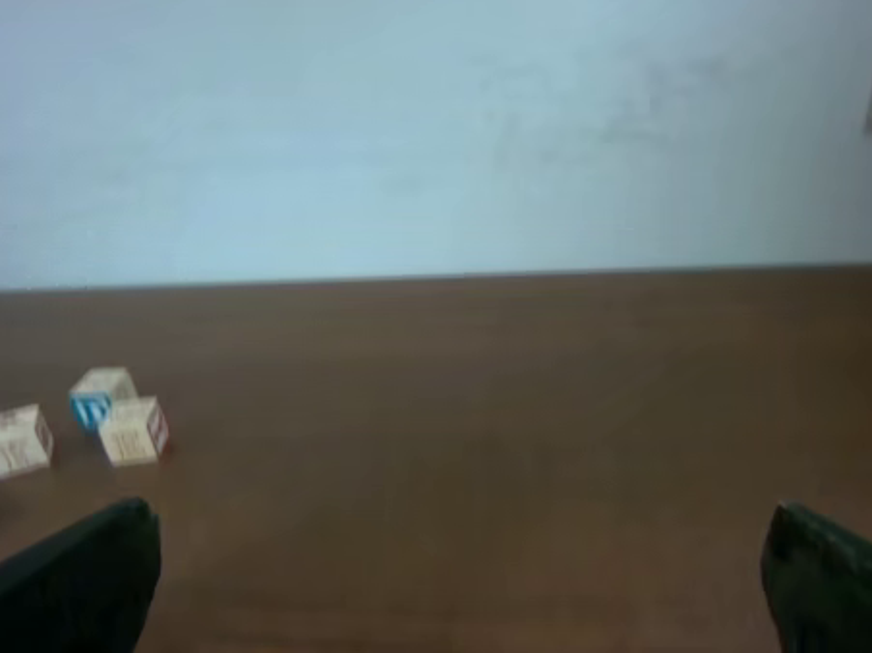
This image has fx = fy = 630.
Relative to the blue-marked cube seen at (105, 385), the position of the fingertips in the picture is lower.
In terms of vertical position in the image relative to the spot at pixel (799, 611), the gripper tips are further up.
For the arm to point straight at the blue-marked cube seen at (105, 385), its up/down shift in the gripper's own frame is 17.0 centimeters down.
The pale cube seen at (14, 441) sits 40.6 centimeters from the camera.
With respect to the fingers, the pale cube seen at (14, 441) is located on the left.
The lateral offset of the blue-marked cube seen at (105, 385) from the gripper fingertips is 25.7 centimeters left.
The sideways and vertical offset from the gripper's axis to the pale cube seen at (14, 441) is 29.2 centimeters left and 18.0 centimeters down.
